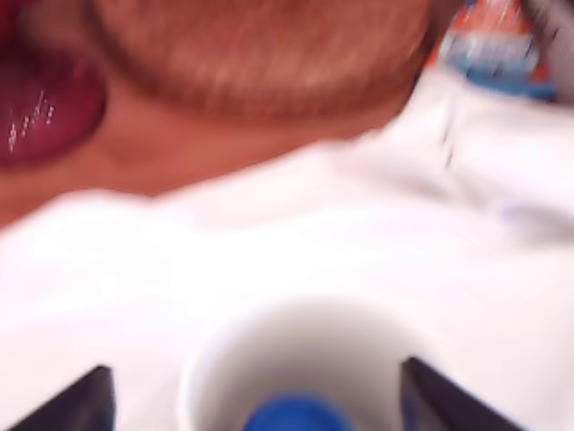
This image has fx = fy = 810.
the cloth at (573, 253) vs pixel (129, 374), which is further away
The farther one is the cloth at (573, 253).
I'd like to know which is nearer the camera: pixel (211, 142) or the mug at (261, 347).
the mug at (261, 347)
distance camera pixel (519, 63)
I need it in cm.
Looks like 42.9cm.
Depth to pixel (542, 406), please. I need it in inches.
Pixel (542, 406) sits about 12.6in away.
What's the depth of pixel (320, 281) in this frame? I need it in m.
Estimated at 0.347m.
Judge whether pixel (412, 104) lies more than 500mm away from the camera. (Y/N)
N
